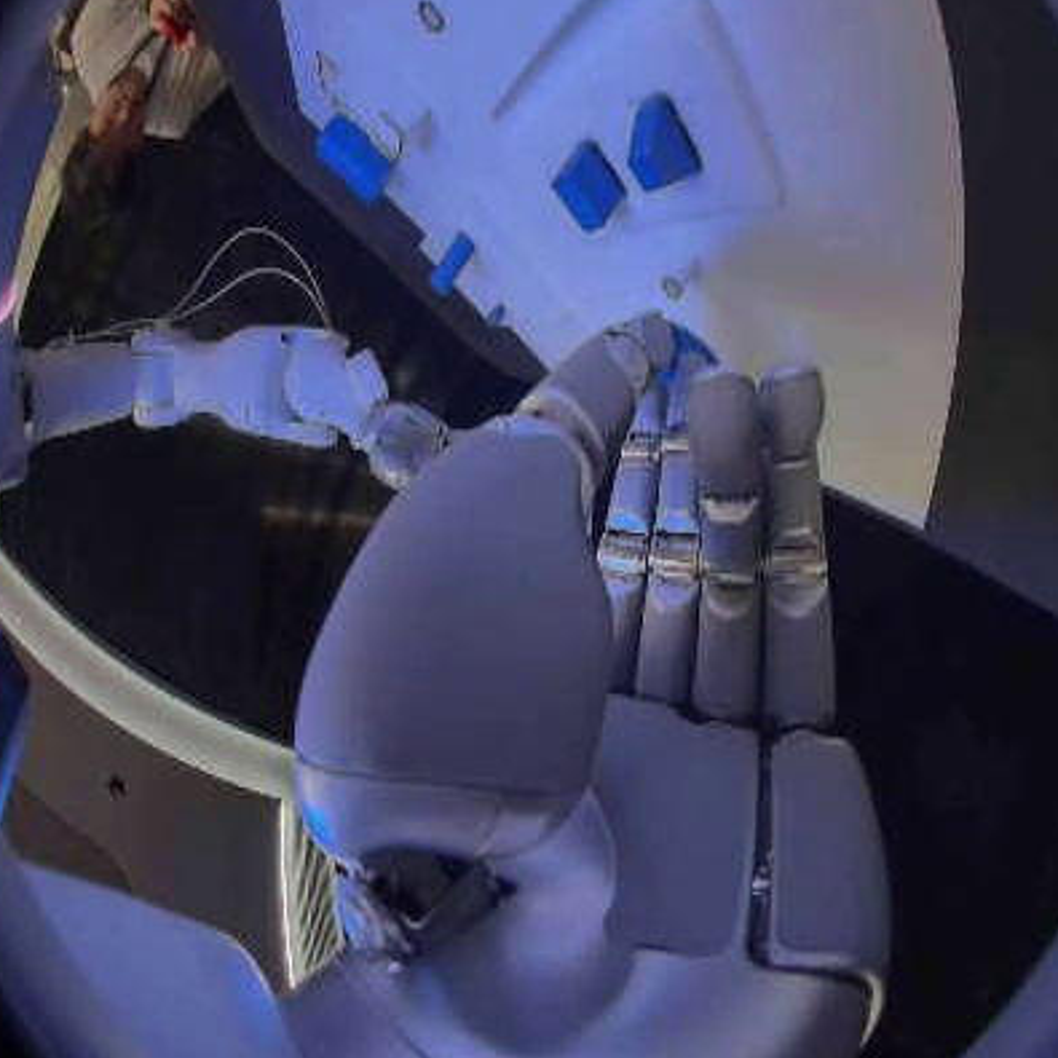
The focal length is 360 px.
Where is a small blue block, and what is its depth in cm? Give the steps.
Location: (587, 186)
Opposite edges: (566, 163), (611, 208)
Apparent size = sqrt((611 - 566)^2 + (208 - 163)^2) = 64 px
Real size ≈ 2.0 cm
Distance = focal length * real size / apparent size = 360 * 2.0 / 64 = 11.2 cm
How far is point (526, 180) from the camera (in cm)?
14.7
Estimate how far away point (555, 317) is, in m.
0.262
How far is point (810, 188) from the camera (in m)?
0.072
